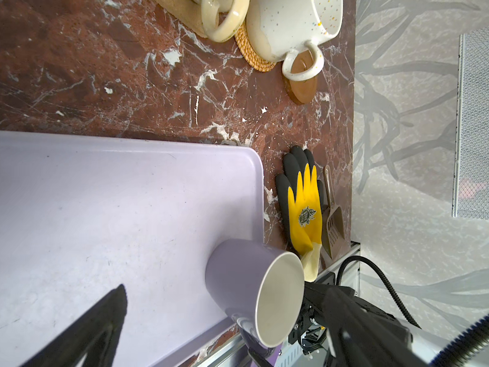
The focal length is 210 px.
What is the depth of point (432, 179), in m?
0.53
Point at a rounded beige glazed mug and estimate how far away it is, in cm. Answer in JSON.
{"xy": [287, 27], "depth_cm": 24.0}
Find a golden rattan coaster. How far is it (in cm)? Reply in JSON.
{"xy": [263, 65], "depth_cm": 31.1}
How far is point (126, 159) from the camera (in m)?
0.19
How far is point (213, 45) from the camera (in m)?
0.26
